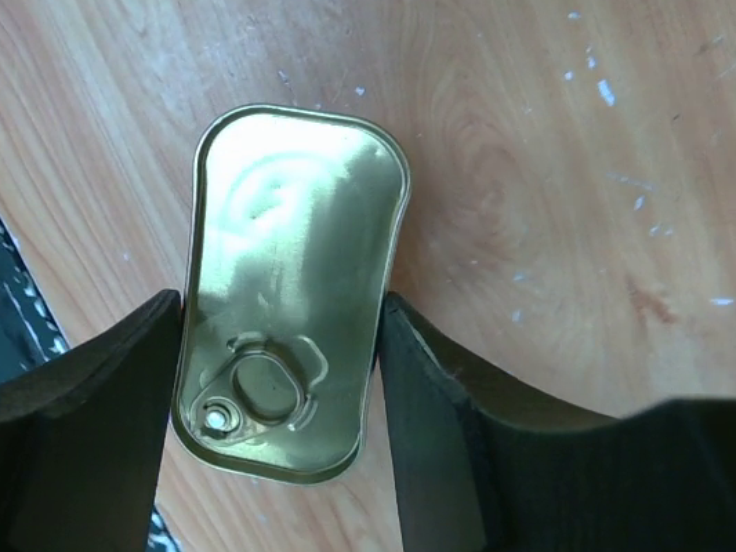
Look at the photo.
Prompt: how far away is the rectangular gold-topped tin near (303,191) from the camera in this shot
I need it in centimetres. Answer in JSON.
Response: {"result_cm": 13.1}

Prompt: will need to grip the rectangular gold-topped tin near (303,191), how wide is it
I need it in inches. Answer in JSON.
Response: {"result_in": 1.9}

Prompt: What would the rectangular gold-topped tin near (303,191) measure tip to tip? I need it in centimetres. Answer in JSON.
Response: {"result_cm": 9.5}

